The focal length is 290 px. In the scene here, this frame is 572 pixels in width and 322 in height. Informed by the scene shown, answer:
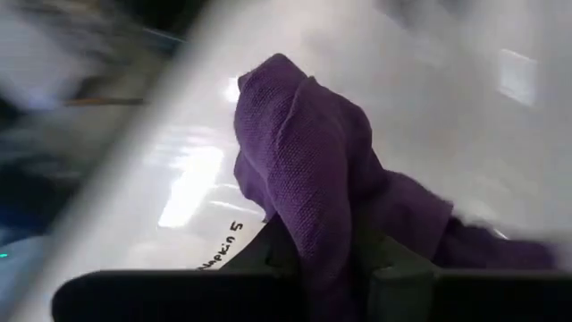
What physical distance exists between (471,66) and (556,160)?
88 mm

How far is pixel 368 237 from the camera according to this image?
74 mm

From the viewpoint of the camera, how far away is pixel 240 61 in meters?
0.36

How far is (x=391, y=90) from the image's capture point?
0.23 m

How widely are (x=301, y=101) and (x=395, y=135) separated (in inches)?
5.71

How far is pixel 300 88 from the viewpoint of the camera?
0.09 meters

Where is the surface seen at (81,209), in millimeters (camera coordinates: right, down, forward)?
(-256, 57, 355)

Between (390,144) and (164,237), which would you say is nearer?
(390,144)

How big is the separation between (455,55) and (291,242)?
22.1 centimetres

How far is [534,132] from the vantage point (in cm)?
16.6

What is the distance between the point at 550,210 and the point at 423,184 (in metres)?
0.06

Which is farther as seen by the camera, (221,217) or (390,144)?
(221,217)

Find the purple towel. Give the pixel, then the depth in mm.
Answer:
(329, 234), 71 mm

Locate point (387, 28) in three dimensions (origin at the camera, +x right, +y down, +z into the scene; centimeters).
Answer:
(9.3, -12.7, 27.0)

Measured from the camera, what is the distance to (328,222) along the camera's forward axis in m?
0.07

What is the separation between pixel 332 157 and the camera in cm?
8.0

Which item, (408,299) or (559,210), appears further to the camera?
(559,210)

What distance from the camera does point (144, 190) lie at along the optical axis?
12.42 inches
